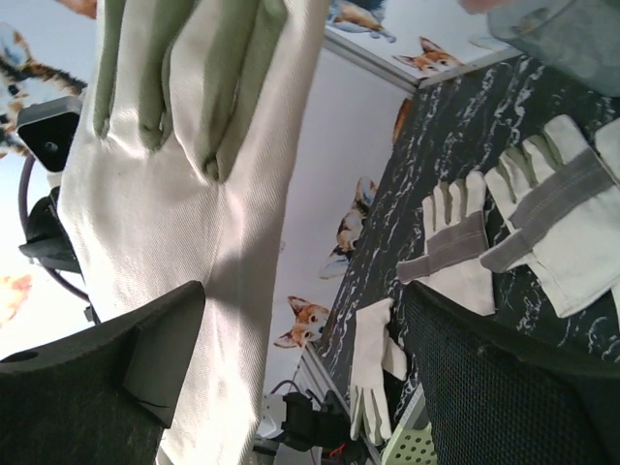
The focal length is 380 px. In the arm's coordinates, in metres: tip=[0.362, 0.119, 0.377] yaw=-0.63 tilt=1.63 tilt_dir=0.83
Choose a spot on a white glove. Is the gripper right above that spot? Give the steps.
White glove: at (554, 189)
Spot straight below the gripper: (304, 286)
Error right in the picture ≈ 0.006 m
Error up in the picture ≈ 0.279 m
Picture right, in the arm's axes = (cos(yaw), sin(yaw)) = (cos(-0.63), sin(-0.63)) = (0.808, -0.589)
Picture up, in the arm's axes = (-sin(yaw), cos(yaw)) = (0.589, 0.808)
Move = error right · picture right + error up · picture up = 0.006 · (0.808, -0.589) + 0.279 · (0.589, 0.808) = (0.169, 0.222) m
Target = tip + move = (0.362, 0.119) + (0.169, 0.222) = (0.531, 0.341) m
Distance to move = √(0.169² + 0.222²) = 0.279 m
Lined up (within 0.02 m)? 0.279 ≥ 0.02, so no
